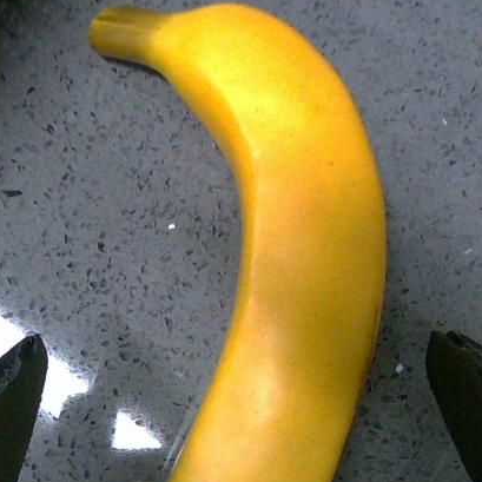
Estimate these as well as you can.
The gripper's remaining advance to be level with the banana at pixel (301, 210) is 2.5 cm.
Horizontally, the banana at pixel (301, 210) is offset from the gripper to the right.
